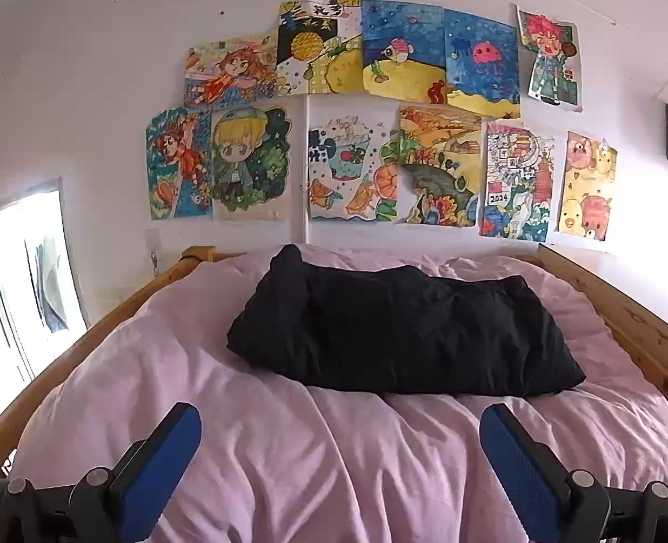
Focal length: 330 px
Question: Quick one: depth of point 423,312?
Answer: 42.0 centimetres.

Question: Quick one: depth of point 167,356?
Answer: 36.1 centimetres.

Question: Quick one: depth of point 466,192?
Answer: 92.8 centimetres.

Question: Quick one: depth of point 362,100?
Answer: 85.6 centimetres.

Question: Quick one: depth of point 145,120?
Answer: 88.1 centimetres.

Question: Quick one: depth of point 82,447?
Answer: 20.0 centimetres.

